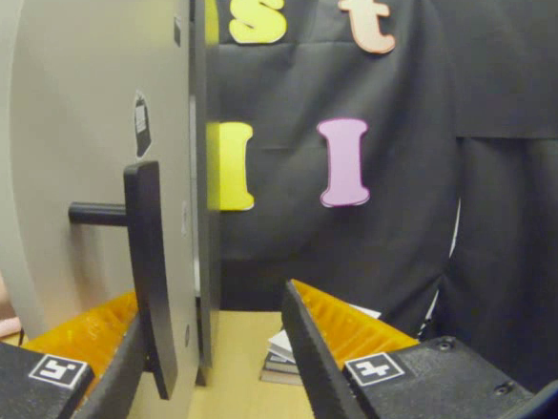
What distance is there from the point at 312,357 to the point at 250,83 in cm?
86.5

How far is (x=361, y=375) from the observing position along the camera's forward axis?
8.1 centimetres

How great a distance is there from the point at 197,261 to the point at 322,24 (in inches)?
34.07

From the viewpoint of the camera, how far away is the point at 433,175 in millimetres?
890

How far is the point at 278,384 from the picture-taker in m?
0.577

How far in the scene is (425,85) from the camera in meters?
0.839

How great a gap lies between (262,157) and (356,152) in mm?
278

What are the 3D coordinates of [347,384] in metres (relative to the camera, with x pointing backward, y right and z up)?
(-0.082, 0.026, -0.064)

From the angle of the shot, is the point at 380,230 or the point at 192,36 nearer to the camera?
the point at 192,36

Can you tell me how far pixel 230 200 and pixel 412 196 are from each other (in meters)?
0.567

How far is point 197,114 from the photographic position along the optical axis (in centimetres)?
37.2

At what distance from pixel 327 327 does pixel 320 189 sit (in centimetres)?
77.8

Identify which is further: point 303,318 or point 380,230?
point 380,230

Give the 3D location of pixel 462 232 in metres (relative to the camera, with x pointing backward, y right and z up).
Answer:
(-0.876, 0.611, -0.106)

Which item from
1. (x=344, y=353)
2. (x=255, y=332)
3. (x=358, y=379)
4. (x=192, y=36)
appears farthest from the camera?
(x=255, y=332)

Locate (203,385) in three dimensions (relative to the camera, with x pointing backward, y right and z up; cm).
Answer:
(-56.7, -13.8, -45.5)

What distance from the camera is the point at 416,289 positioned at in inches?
37.87

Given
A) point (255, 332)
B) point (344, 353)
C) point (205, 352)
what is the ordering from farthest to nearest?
point (255, 332), point (205, 352), point (344, 353)

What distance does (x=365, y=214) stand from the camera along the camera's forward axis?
2.973 feet

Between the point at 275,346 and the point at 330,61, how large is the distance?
2.866ft

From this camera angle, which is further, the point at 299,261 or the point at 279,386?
the point at 299,261

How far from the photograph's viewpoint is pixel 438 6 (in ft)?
2.522

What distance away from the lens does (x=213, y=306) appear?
49.5cm
